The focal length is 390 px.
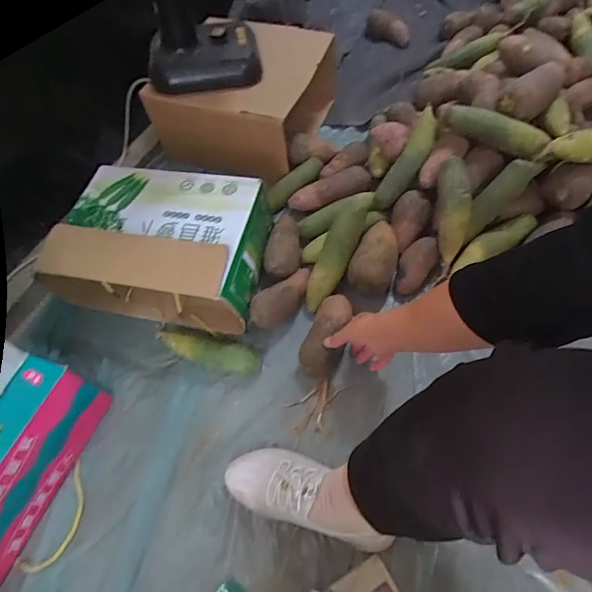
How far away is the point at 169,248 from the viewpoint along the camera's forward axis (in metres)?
0.636

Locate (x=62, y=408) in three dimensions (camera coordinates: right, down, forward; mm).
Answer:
(-332, 160, 561)

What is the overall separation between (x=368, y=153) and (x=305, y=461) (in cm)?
67.2

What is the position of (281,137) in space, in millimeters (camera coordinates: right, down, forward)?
(-32, -344, 856)

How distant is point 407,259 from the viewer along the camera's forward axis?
0.726 meters

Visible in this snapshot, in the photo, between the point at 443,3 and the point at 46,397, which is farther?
the point at 443,3

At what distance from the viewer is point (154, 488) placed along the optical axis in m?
0.589

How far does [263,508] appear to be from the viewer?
0.525 metres

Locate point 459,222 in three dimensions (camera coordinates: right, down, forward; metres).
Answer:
(0.286, -0.129, 0.689)

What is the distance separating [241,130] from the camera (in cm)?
86.2

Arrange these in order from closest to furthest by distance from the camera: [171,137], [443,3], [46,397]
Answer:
1. [46,397]
2. [171,137]
3. [443,3]

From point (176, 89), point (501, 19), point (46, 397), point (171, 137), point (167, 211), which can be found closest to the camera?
point (46, 397)

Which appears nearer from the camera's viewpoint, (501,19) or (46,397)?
(46,397)

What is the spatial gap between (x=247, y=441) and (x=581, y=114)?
1.072 meters

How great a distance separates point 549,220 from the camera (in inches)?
29.01

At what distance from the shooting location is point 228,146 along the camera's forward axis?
92.6 cm

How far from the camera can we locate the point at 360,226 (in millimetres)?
702

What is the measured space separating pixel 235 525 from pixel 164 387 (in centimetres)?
24.9

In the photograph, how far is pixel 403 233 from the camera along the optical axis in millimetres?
776

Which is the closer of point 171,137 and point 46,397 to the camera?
point 46,397

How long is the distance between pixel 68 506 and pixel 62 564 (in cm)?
7.2

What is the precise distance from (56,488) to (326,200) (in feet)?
2.320

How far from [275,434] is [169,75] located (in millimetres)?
809
